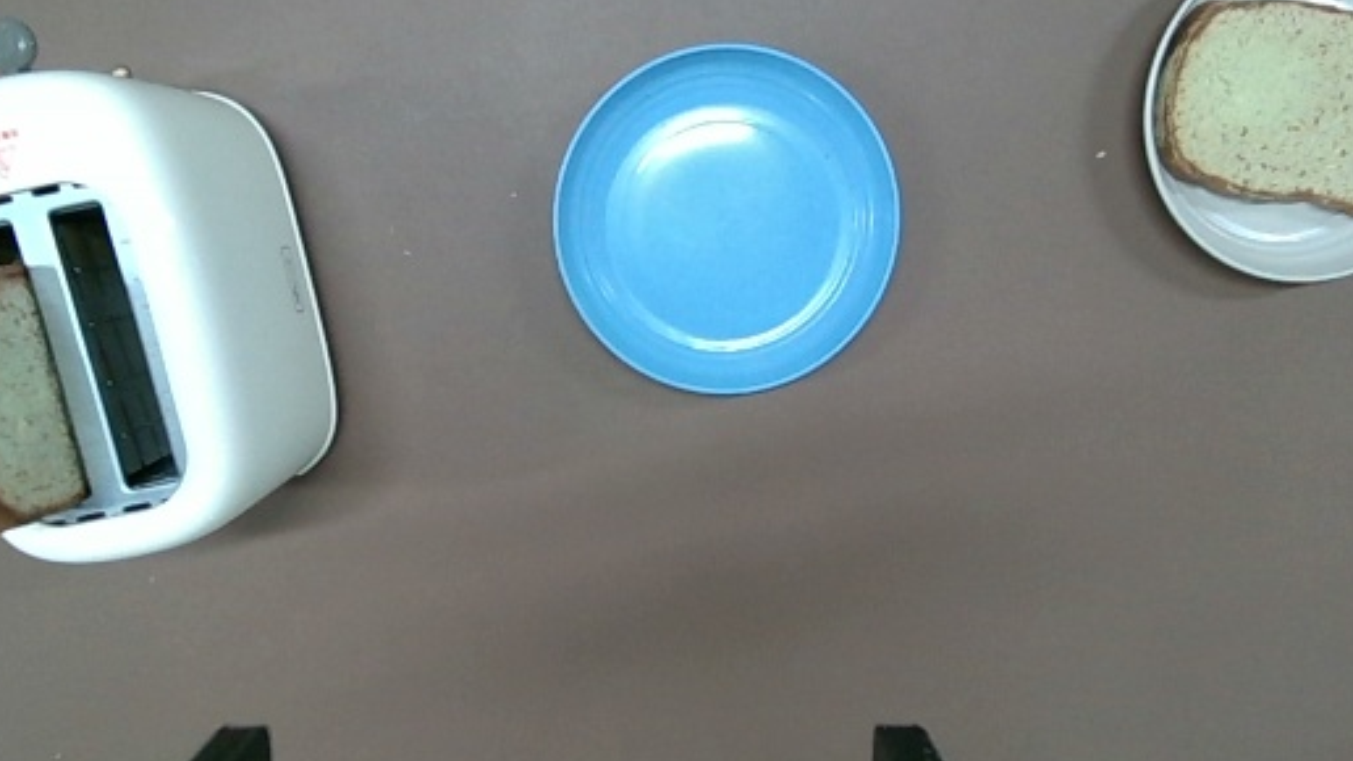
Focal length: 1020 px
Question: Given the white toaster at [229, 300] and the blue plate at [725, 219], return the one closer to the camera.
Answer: white toaster

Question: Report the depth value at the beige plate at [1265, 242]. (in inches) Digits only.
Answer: 23.6

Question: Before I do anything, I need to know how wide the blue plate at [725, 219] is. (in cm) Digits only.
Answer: 20.0

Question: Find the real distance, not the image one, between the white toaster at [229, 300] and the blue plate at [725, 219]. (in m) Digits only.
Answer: 0.278

